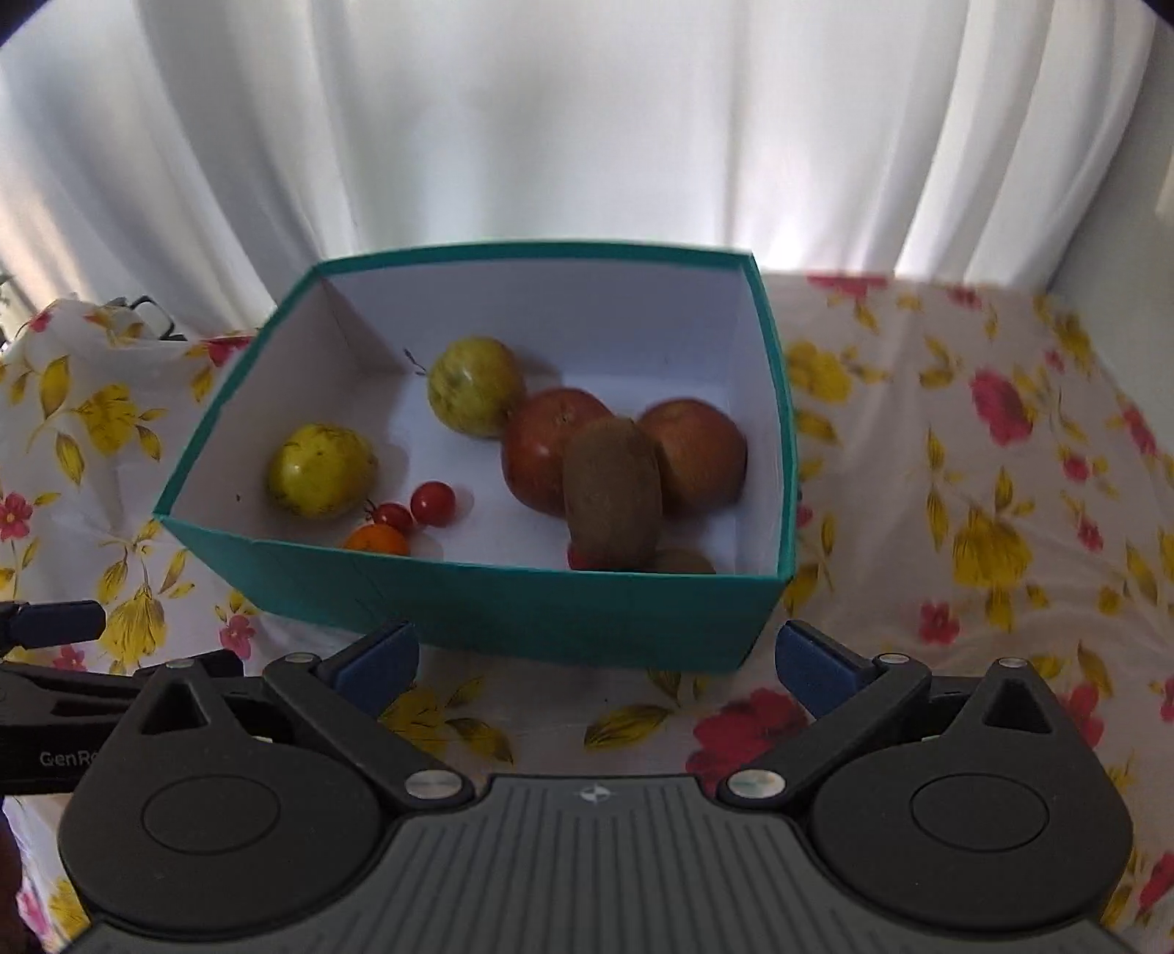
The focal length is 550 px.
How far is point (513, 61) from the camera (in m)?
0.292
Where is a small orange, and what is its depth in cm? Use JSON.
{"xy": [381, 538], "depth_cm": 27.9}
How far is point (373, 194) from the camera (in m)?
0.362
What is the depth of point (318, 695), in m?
0.073
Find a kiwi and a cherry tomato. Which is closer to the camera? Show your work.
Kiwi: pixel (609, 461), depth ≈ 24.8 cm
Cherry tomato: pixel (434, 501), depth ≈ 31.0 cm
Depths: 24.8 < 31.0
Answer: kiwi
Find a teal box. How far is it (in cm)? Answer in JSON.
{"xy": [642, 326], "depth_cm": 34.2}
